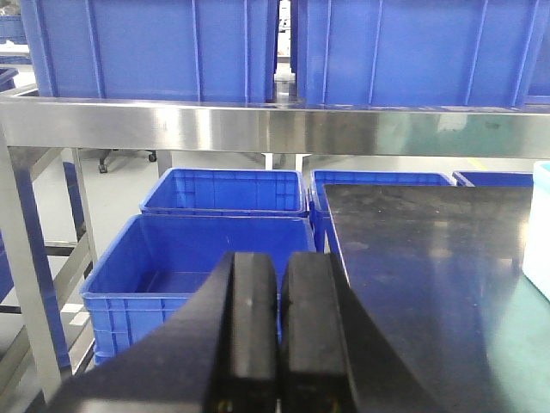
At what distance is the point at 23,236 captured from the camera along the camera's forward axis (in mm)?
615

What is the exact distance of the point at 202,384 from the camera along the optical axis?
0.200ft

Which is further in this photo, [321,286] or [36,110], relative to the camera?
[36,110]

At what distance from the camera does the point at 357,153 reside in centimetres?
57.1

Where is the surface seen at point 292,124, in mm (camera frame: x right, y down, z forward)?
(36, -84, 554)

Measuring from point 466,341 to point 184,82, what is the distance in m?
0.45

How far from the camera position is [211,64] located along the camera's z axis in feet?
1.88

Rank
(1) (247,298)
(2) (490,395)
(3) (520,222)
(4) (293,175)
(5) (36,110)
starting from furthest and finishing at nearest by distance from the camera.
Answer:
(4) (293,175)
(5) (36,110)
(3) (520,222)
(2) (490,395)
(1) (247,298)

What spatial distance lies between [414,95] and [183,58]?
32.5 cm

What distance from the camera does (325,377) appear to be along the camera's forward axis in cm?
7.3

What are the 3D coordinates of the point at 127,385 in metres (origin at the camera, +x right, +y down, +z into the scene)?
(-0.019, 0.028, 0.060)

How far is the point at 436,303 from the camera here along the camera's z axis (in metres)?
0.35

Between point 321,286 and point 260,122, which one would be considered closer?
point 321,286

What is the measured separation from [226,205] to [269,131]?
32.99 inches

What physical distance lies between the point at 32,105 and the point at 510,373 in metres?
0.56

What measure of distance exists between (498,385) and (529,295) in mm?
122

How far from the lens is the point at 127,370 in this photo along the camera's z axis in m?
0.06

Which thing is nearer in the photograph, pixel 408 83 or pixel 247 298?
pixel 247 298

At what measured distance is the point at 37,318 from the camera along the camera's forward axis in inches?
26.26

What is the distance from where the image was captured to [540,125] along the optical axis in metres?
0.55

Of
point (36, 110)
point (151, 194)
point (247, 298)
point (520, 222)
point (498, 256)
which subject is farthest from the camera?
point (151, 194)

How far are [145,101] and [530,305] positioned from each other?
48.3 cm

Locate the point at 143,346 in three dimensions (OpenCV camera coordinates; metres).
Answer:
(-0.021, 0.027, 0.073)
